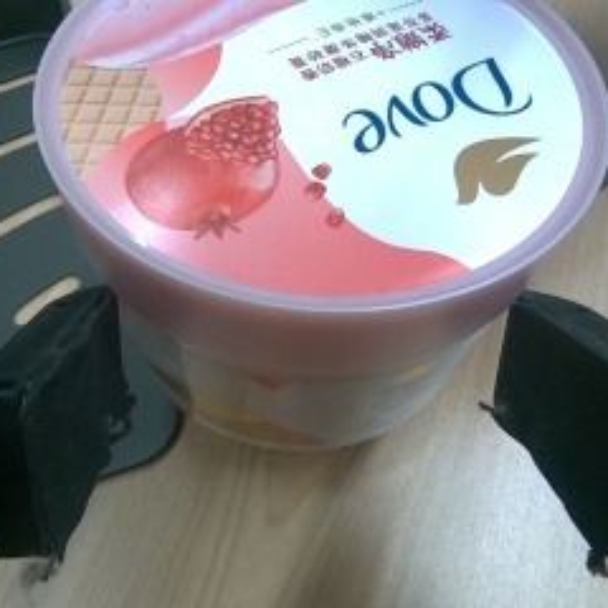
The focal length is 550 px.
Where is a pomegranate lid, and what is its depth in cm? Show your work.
Pixel: (325, 148)
Opposite edges: (44, 149), (606, 149)
Span in pixels = 606 - 44 = 562 px
Physical span ≈ 7.8 cm
Depth = focal length * physical span / span in pixels = 550 * 7.8 / 562 = 7.6 cm
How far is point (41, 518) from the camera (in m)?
0.067
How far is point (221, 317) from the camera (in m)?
0.070
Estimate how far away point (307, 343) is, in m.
0.070
